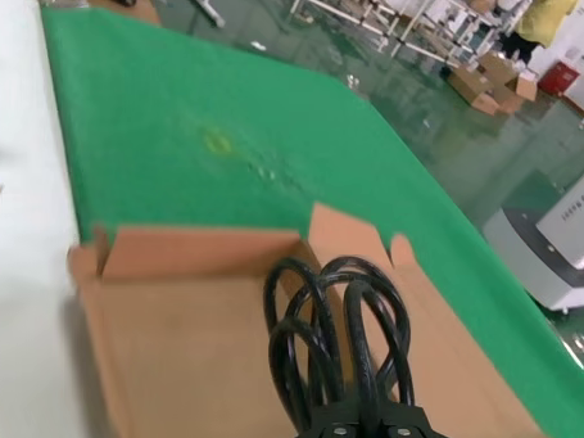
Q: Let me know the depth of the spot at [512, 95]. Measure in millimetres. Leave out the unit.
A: 4835
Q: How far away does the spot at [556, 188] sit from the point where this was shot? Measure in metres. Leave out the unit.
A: 3.914
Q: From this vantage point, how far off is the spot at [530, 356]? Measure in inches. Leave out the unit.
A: 23.8
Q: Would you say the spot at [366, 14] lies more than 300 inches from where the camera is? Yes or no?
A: no
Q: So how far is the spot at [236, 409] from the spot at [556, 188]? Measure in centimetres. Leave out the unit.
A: 418.0
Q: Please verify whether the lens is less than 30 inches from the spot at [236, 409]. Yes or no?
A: yes
